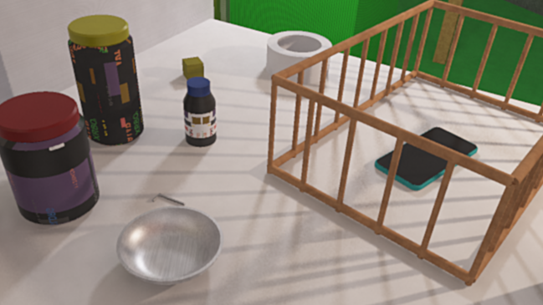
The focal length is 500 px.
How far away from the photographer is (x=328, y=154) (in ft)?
2.18

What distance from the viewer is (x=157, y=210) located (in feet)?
1.70

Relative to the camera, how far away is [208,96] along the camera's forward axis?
0.63 meters

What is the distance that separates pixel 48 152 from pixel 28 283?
0.412ft

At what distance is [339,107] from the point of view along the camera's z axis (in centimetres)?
50.0

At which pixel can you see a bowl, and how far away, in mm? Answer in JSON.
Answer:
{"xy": [170, 245], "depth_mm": 507}

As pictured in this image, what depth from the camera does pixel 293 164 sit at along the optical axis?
64.1 centimetres

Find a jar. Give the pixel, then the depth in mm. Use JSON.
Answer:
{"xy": [46, 156], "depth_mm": 475}

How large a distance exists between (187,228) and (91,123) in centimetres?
21.5

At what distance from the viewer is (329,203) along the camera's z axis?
22.34 inches

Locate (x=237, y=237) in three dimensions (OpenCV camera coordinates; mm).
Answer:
(-37, 91, 526)

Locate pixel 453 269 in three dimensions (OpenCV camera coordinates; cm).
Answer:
(18.1, 11.7, 48.9)

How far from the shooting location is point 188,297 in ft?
1.51

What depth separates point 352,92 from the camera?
812 mm
